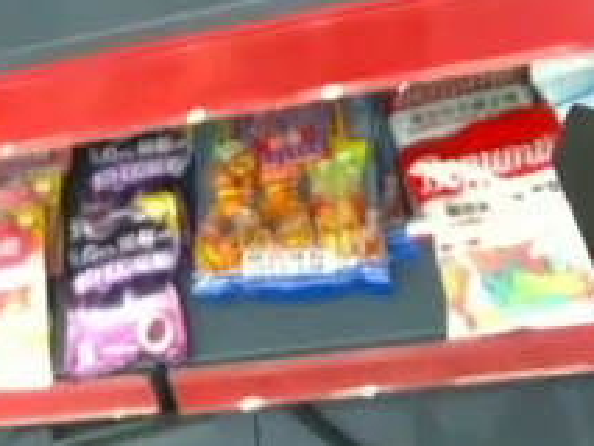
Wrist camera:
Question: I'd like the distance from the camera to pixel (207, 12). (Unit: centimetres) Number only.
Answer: 38

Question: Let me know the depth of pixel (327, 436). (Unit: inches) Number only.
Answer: 43

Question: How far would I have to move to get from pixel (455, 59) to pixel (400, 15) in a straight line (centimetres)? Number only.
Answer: 3

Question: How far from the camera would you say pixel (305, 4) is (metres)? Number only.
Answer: 0.38

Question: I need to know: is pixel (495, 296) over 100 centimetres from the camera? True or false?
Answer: False.

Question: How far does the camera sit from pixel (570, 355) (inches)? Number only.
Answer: 29

